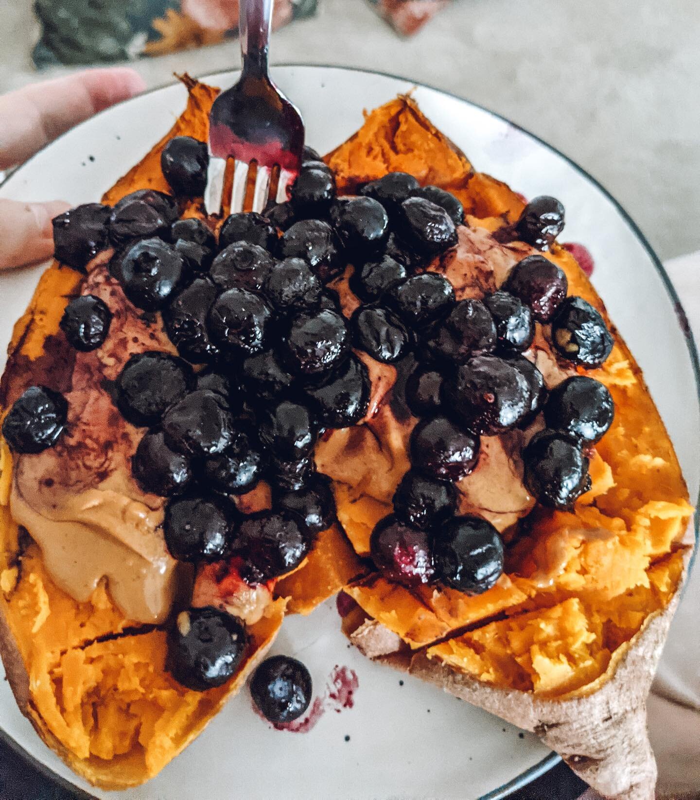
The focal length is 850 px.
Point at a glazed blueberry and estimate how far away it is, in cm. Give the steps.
Position in the image: (488, 394)
Edges: (445, 382), (530, 406)
Apparent span = √((530 − 445)² + (406 − 382)²) = 88 px
Physical span ≈ 1.8 cm
Distance from the camera = focal length × physical span / apparent span = 850 × 1.8 / 88 = 17.4 cm
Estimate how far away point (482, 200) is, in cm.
24.0
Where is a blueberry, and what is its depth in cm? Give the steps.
Position in the image: (205, 648)
Edges: (181, 683), (229, 614)
Apparent span = √((229 − 181)² + (683 − 614)²) = 84 px
Physical span ≈ 1.9 cm
Distance from the camera = focal length × physical span / apparent span = 850 × 1.9 / 84 = 19.2 cm
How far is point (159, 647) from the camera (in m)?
0.197
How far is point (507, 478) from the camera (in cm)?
19.4
